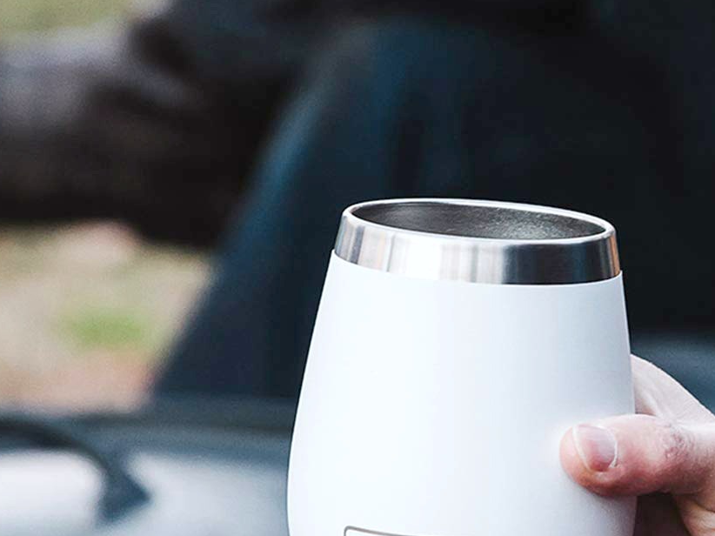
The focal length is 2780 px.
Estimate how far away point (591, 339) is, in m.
0.715
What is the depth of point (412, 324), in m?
0.702
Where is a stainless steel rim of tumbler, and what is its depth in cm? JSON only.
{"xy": [478, 240], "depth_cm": 70.2}
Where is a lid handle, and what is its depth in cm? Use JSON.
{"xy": [13, 427], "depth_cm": 115.0}
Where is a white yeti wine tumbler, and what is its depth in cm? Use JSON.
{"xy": [457, 430], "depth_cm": 70.1}
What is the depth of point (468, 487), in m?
0.704
